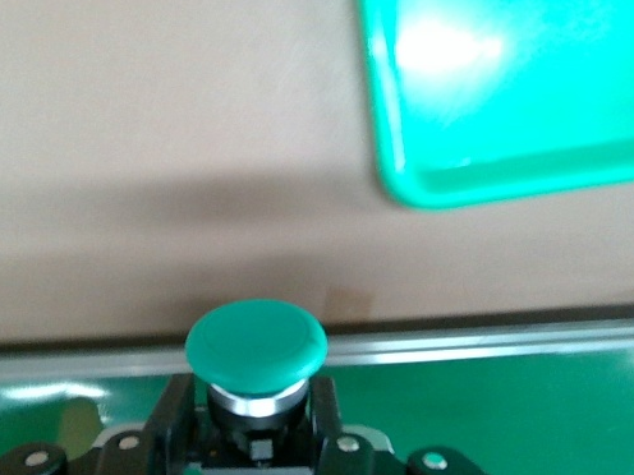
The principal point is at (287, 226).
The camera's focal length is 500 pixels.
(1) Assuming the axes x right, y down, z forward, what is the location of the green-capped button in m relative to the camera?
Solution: (-0.009, 0.033, 0.137)
